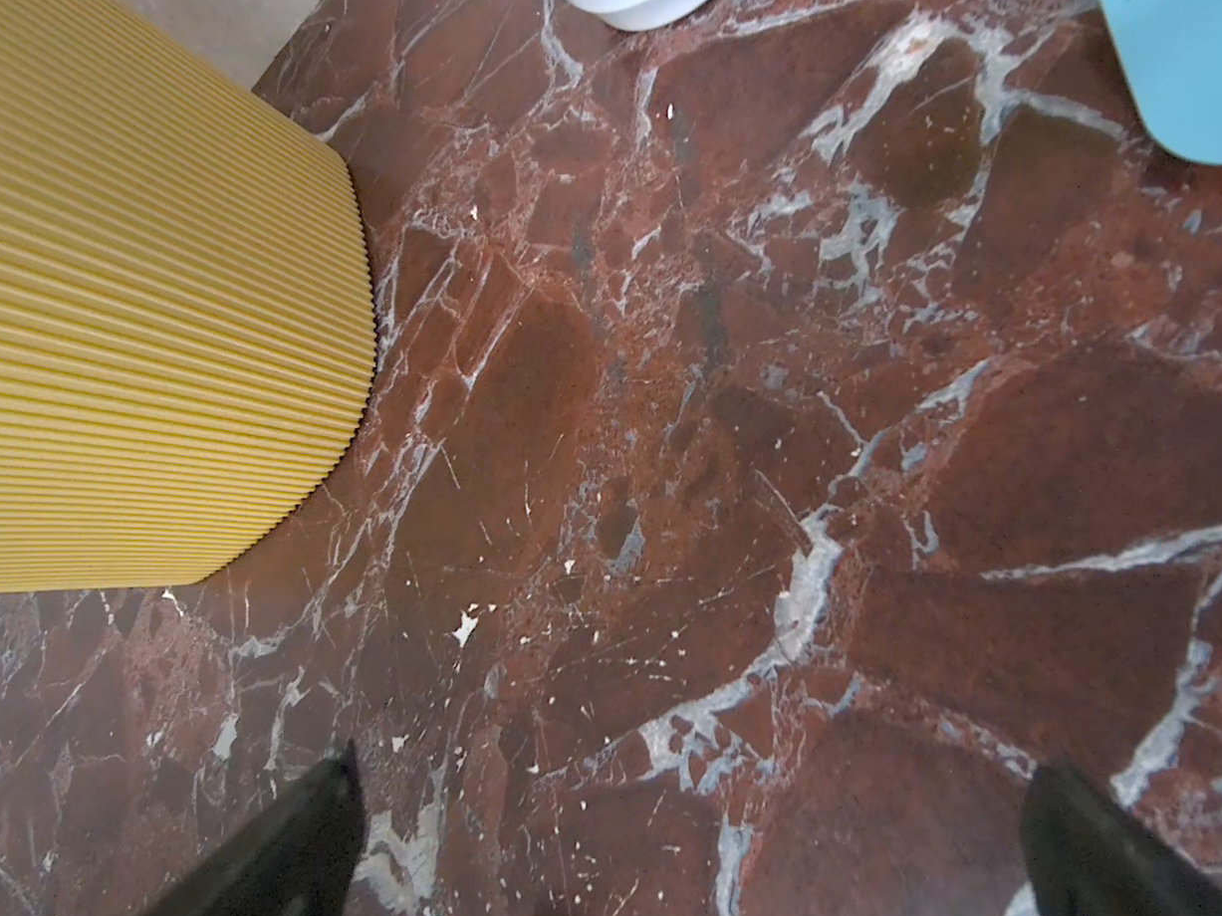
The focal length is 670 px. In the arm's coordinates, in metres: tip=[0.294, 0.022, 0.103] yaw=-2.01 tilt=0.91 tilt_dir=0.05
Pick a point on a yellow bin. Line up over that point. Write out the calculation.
Yellow bin: at (66, 323)
Where the gripper would land: (868, 719)
Error right in the image ≈ -0.209 m
Error up in the image ≈ 0.109 m
Image right, in the arm's axes = (cos(yaw), sin(yaw)) = (cos(-2.01), sin(-2.01)) = (-0.425, -0.905)
Image up, in the arm's axes = (-sin(yaw), cos(yaw)) = (0.905, -0.425)
Move = error right × image right + error up × image up = -0.209 × (-0.425, -0.905) + 0.109 × (0.905, -0.425) = (0.187, 0.143) m
Target = tip + move = (0.294, 0.022) + (0.187, 0.143) = (0.481, 0.165) m
Distance to move = √(0.187² + 0.143²) = 0.235 m
Lined up before moving (within 0.02 m)? 0.235 ≥ 0.02, so no
